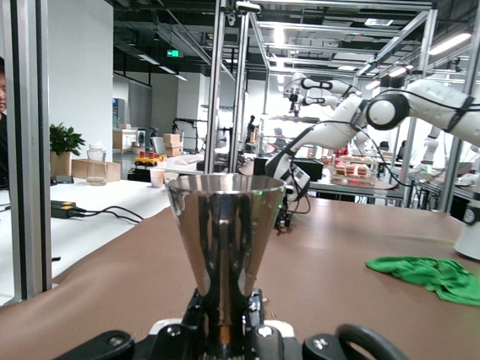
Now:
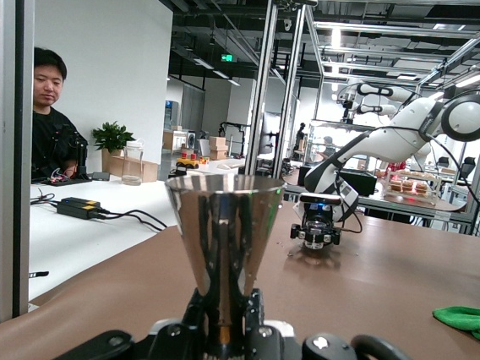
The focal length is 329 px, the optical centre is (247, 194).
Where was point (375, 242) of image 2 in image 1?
[323, 218]
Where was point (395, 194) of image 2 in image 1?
[341, 178]
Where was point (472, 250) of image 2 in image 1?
[400, 218]
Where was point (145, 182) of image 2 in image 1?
[110, 182]
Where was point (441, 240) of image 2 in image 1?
[377, 213]
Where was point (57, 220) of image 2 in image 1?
hidden
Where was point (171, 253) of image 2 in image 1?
[153, 240]
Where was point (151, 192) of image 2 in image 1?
[120, 190]
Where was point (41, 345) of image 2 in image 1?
[71, 310]
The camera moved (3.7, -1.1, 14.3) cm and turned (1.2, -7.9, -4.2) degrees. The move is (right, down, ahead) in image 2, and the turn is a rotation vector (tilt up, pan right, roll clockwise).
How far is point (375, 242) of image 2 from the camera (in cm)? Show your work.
In image 1: (323, 218)
Lens distortion: small
Corrected for the turn = (323, 218) rotated by (-1.2, 7.9, 4.2) degrees = (370, 234)
Disparity in y = 234 - 242 = -8 px, too small to triangulate
Depth by eye ≈ 106.1 cm
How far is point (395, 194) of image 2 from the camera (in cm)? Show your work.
In image 1: (341, 178)
Lens distortion: small
Corrected for the turn = (341, 178) rotated by (-1.2, 7.9, 4.2) degrees = (393, 193)
Disparity in x = 393 - 395 = -2 px, too small to triangulate
Depth by eye ≈ 220.9 cm
